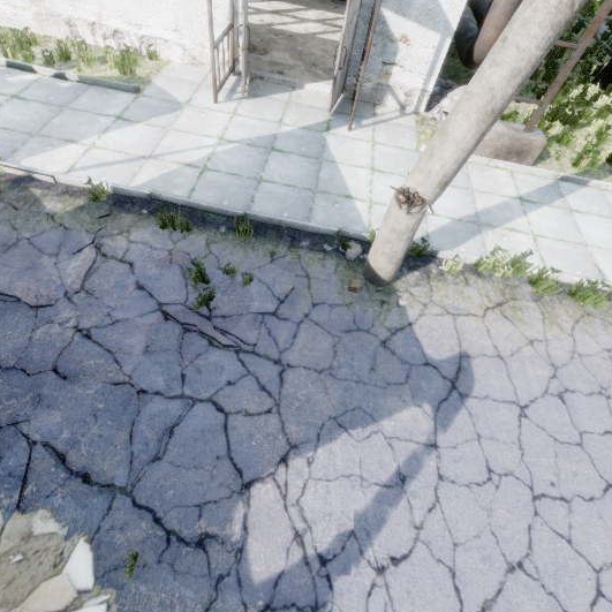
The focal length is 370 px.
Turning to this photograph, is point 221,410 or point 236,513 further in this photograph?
point 221,410

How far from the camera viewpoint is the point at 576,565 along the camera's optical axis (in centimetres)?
370

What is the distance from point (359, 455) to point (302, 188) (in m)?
4.46

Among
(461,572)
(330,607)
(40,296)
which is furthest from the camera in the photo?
(40,296)

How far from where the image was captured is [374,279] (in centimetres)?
529

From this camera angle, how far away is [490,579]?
3.54 m

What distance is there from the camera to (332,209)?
20.5ft

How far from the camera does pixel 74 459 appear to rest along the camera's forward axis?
11.9ft

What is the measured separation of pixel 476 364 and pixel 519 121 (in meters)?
7.66

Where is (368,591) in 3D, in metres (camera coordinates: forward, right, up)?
(3.37, 0.55, -2.50)

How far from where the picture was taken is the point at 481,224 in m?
6.53

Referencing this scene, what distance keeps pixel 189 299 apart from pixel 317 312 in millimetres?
1690

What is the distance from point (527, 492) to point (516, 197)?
550 centimetres

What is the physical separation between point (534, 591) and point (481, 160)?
7.22 meters

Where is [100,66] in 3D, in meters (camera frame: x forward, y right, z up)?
(7.98, -4.57, 5.36)

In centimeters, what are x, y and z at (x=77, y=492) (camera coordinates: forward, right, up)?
(346, -207, -168)

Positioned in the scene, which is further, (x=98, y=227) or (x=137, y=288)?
(x=98, y=227)

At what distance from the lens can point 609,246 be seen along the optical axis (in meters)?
6.66

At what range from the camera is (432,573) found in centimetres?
351

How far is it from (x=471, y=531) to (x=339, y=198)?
5.02 metres

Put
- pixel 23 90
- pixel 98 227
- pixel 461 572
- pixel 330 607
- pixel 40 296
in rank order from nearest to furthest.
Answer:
pixel 330 607 < pixel 461 572 < pixel 40 296 < pixel 98 227 < pixel 23 90

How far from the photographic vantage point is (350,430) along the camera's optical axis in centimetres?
415

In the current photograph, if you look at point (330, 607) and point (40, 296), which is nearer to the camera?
point (330, 607)
